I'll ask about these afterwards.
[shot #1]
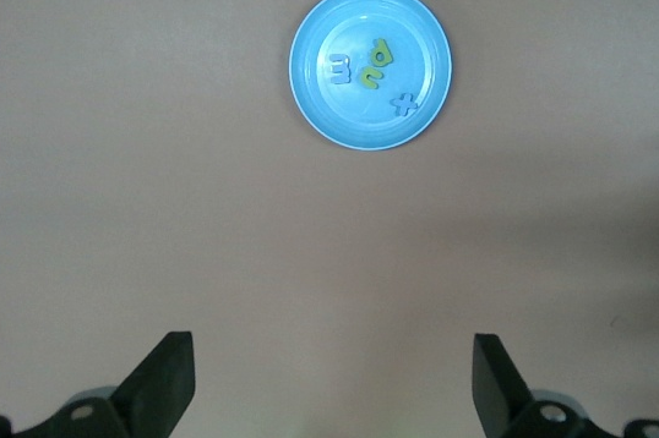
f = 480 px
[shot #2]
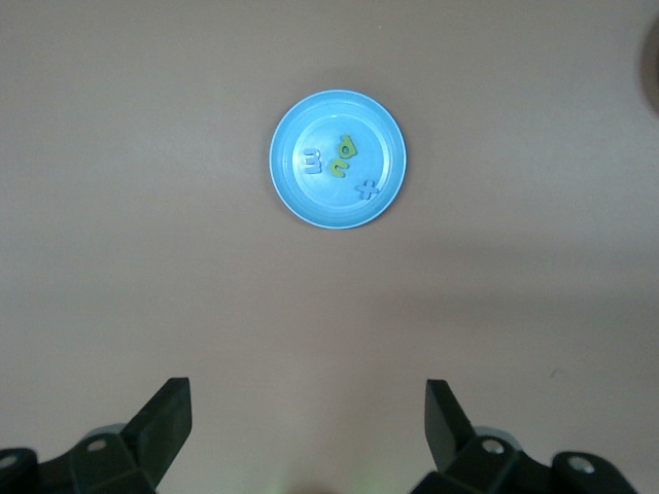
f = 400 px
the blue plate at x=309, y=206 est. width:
20.0 cm
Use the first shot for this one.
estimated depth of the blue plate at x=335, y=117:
60.9 cm
